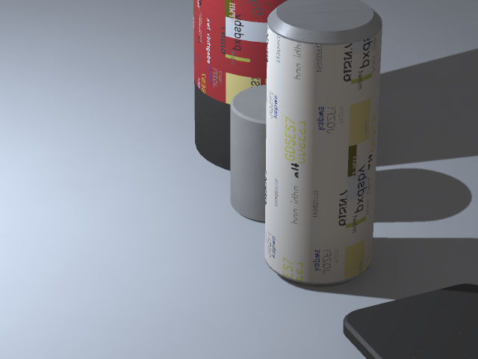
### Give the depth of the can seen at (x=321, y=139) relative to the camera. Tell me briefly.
That's 80.8 cm.

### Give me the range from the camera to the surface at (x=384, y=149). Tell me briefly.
About 98.1 cm from the camera.

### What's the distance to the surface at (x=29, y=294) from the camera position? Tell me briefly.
I'd say 84.3 cm.

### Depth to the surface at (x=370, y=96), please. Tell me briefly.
Depth: 80.9 cm.

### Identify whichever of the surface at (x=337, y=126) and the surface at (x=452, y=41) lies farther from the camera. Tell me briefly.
The surface at (x=452, y=41) is further away.

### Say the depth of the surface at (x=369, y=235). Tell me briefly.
Its depth is about 84.8 cm.

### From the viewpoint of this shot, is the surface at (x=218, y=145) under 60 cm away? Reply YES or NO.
NO.

